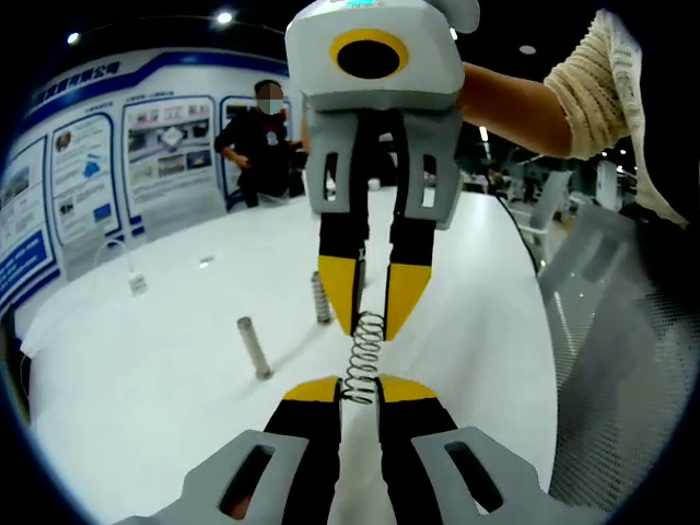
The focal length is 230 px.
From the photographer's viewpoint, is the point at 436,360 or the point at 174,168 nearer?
the point at 436,360

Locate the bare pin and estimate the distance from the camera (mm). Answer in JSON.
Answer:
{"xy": [254, 346], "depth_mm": 154}

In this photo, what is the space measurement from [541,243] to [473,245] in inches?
30.72

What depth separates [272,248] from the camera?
47.0 cm

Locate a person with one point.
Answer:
(257, 136)

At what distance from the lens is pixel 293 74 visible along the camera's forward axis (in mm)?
70

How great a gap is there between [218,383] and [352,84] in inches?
8.91

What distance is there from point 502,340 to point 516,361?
0.03 m

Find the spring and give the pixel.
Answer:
(363,357)

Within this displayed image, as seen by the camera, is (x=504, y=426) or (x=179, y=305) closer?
(x=504, y=426)

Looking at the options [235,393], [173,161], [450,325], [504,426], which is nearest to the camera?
[504,426]

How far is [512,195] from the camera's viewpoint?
4.13 m

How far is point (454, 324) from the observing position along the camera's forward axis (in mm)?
222

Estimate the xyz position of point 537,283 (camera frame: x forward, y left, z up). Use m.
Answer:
(0.281, -0.290, -0.025)

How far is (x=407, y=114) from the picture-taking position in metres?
0.10

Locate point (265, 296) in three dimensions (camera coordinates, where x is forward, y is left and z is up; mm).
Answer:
(290, 116, -38)

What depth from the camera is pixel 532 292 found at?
0.849 feet

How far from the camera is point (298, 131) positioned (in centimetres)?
246.0

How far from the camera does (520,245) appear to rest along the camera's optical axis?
1.417ft

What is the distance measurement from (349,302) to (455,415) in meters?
0.11
